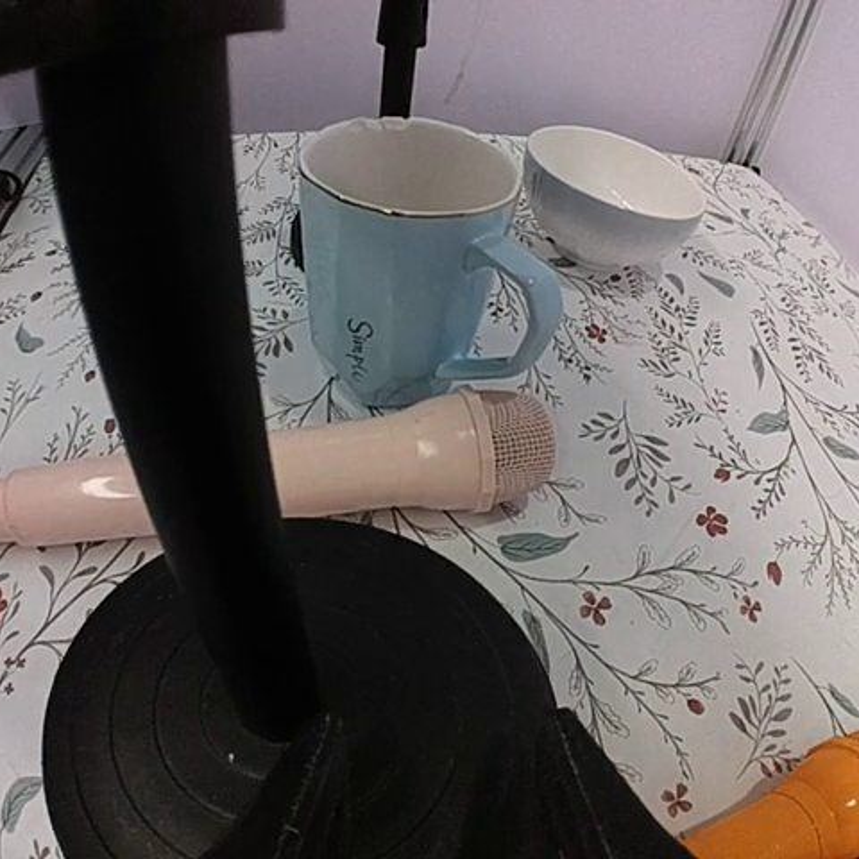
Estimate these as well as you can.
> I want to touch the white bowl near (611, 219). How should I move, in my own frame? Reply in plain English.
Looks like 100 mm to the right, 56 mm up and 274 mm forward.
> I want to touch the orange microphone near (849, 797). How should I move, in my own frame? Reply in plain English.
Looks like 138 mm to the right, 86 mm down and 14 mm forward.
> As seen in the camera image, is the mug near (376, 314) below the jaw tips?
No.
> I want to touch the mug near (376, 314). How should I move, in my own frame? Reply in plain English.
Looks like 21 mm to the left, 30 mm up and 154 mm forward.
